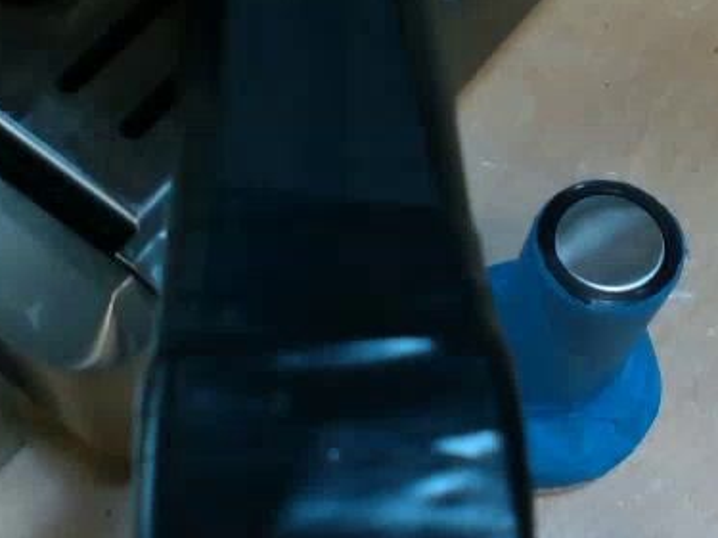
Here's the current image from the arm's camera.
Operator: Say which is more distant from the camera: the spot at (663,433) or the spot at (456,468).
Robot: The spot at (663,433).
Operator: How far is the spot at (456,468) away from the spot at (52,6)? Measure in cm.
Robot: 17.9 centimeters.
Operator: Which is at a greater distance from the camera, the spot at (653,257) or the spot at (573,471)?
Robot: The spot at (573,471).
